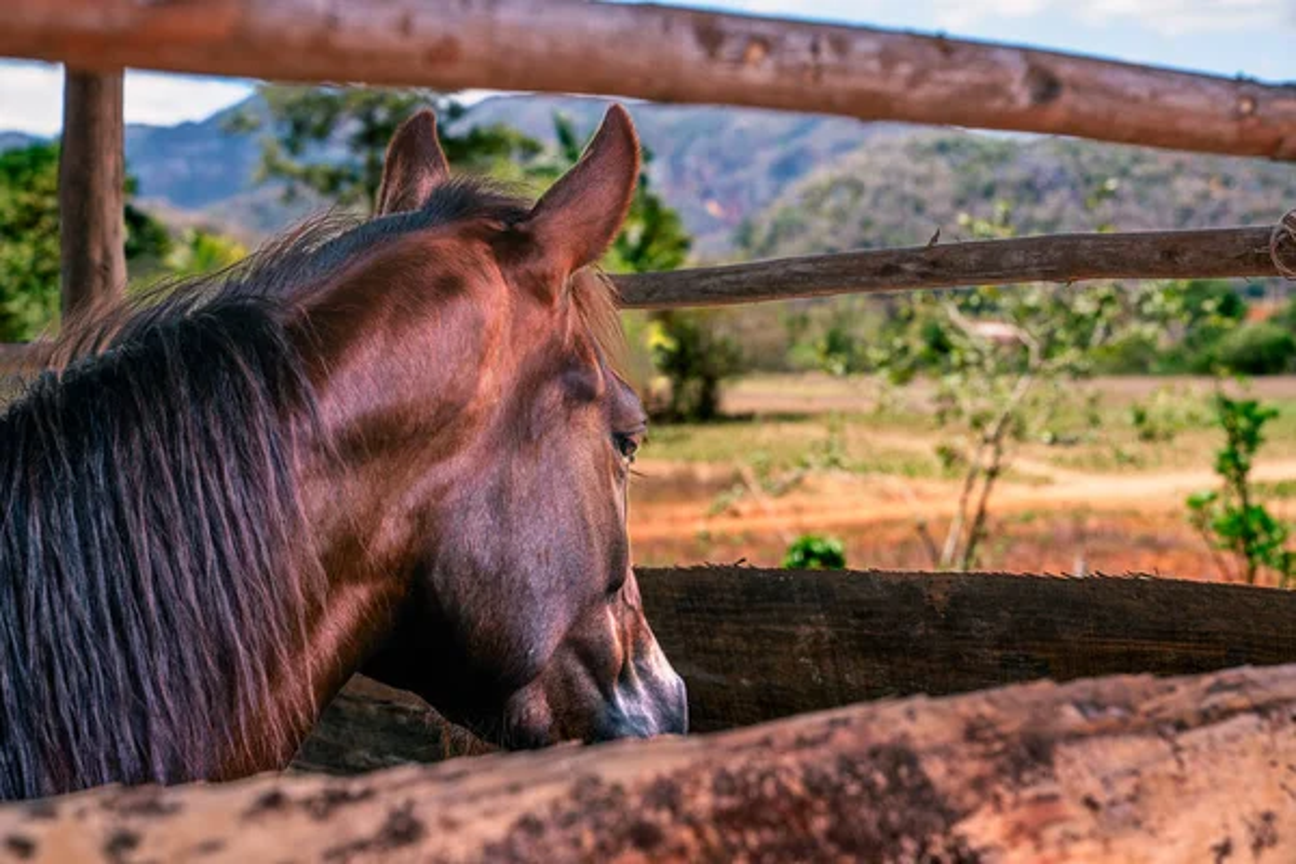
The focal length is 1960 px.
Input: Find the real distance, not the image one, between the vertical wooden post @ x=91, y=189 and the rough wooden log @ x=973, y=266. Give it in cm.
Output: Estimated: 212.3 centimetres.
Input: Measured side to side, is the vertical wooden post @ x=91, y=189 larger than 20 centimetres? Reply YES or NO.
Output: NO
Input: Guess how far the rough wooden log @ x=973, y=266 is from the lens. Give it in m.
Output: 4.253 metres from the camera.
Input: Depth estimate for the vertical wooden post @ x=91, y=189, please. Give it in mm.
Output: Looks like 4739 millimetres.
